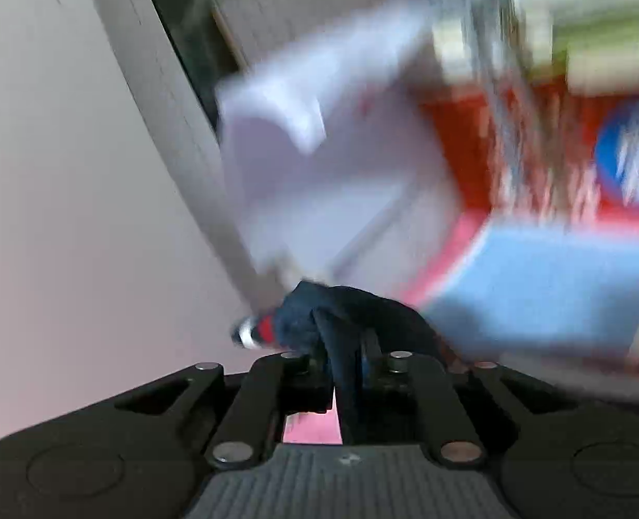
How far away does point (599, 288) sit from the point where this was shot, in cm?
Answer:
18.1 cm.
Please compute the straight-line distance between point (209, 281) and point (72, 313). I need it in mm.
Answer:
85 mm.
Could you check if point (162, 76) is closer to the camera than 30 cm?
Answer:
Yes.
